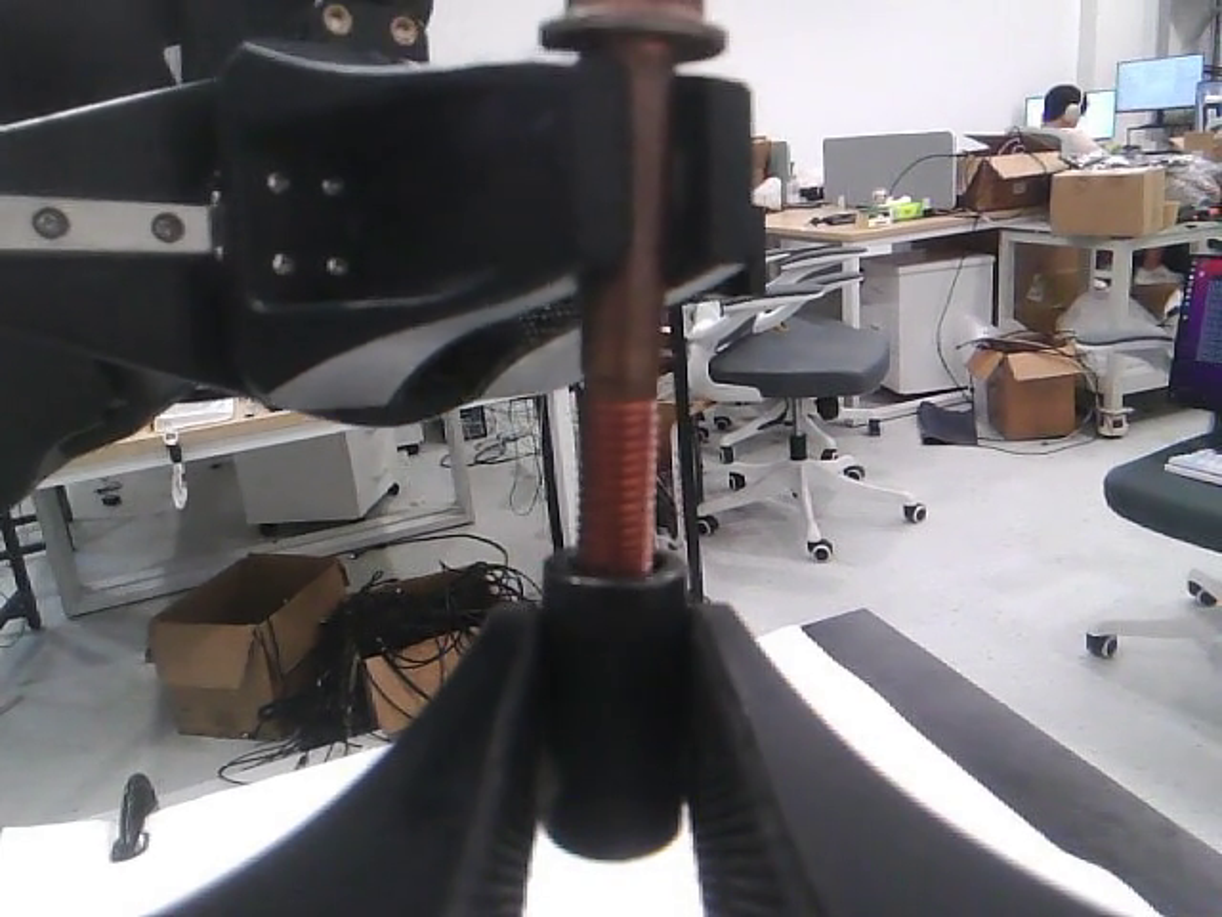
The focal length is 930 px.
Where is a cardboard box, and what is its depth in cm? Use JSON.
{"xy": [231, 644], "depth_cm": 183.8}
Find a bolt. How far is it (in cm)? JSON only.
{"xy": [52, 224], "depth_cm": 13.0}
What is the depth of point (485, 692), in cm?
9.2
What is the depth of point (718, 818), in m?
0.093
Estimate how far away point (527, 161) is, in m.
0.099
